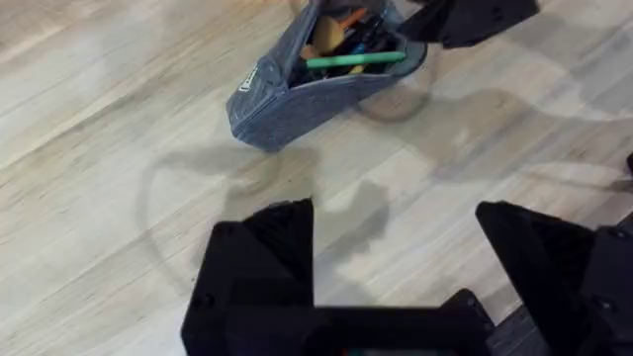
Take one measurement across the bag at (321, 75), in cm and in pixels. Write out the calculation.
True span: about 10.3 cm
Edges: (292, 23), (341, 110)
Span in the image = sqrt((341 - 292)^2 + (110 - 23)^2) = 100 px
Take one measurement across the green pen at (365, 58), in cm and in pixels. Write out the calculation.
True span: about 11.1 cm
Edges: (306, 64), (405, 55)
Span in the image = sqrt((405 - 306)^2 + (64 - 55)^2) = 99 px
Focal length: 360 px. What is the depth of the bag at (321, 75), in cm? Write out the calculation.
Distance = focal length * true span / span in the image = 360 * 10.3 / 100 = 37.1 cm
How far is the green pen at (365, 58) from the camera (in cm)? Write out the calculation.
Distance = focal length * true span / span in the image = 360 * 11.1 / 99 = 40.4 cm
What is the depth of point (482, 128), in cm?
47.1
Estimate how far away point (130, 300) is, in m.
0.400
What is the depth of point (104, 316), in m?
0.396
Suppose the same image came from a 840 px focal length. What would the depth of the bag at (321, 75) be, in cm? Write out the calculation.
Distance = focal length * true span / span in the image = 840 * 10.3 / 100 = 86.5 cm
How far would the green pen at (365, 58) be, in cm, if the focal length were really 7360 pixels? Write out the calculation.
Distance = focal length * true span / span in the image = 7360 * 11.1 / 99 = 825.2 cm
